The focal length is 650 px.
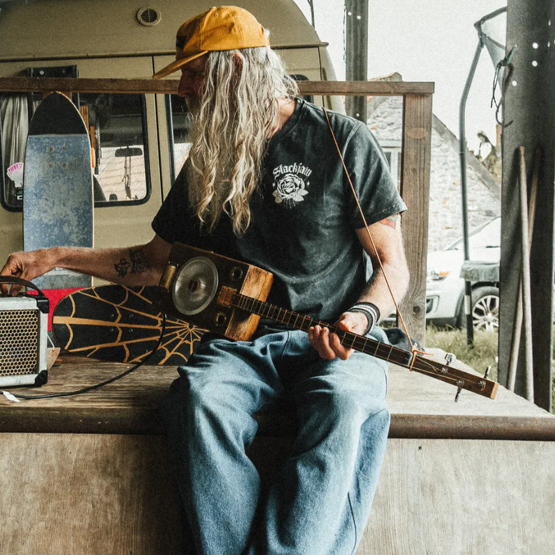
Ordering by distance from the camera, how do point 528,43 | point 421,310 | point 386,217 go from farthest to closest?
point 528,43 → point 421,310 → point 386,217

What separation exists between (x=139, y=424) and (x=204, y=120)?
37.6 inches

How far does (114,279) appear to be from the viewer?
225 cm

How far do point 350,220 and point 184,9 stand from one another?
312 centimetres

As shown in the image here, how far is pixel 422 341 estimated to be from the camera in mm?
2708

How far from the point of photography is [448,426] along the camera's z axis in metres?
1.74

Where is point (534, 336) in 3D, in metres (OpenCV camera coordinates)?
(1.29, 0.29, 3.29)

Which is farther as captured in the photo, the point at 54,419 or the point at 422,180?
the point at 422,180

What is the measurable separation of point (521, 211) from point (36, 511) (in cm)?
249

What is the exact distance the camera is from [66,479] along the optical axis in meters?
1.74

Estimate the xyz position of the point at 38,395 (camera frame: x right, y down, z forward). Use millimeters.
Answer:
(-688, 340, 1870)

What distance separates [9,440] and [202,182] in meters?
0.93

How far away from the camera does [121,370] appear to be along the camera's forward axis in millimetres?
2260

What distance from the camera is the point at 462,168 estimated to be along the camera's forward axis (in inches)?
248

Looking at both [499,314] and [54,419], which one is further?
[499,314]

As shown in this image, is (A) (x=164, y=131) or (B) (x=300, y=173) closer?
(B) (x=300, y=173)

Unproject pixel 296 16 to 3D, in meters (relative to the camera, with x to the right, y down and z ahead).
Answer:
(0.13, -1.76, 4.31)

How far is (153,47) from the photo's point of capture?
14.4 ft

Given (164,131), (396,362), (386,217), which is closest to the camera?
(396,362)

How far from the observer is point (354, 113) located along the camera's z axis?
581 cm

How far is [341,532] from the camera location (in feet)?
4.94

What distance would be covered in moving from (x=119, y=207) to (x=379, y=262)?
3.06 m

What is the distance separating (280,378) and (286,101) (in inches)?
34.7
